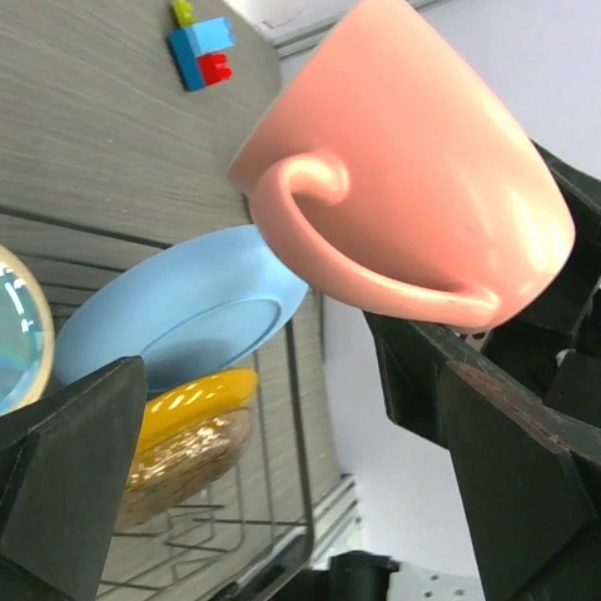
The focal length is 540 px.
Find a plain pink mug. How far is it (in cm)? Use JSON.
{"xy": [390, 172], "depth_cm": 15.2}
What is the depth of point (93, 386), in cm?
11.6
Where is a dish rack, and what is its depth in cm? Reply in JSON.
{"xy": [194, 556], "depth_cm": 50.8}
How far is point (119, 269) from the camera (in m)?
0.48
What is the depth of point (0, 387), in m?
0.21
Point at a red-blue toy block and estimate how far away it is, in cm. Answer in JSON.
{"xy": [208, 34], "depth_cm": 59.4}
